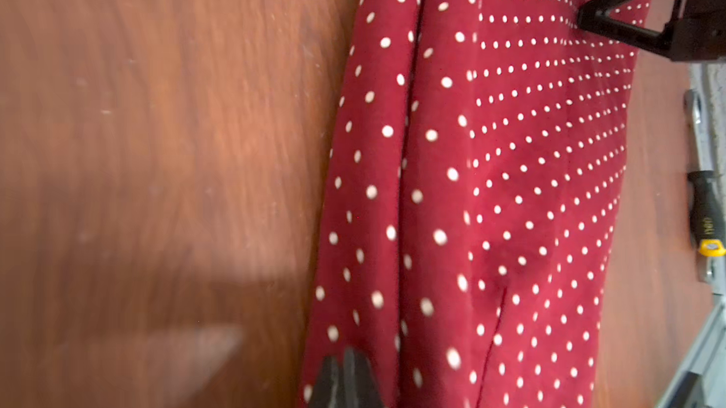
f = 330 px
The side-to-side move that centers the gripper on the folded hem @ (372, 179) is 0.008 meters right.
Along where the gripper points, the separation between its tips and the folded hem @ (372, 179) is 0.030 meters.
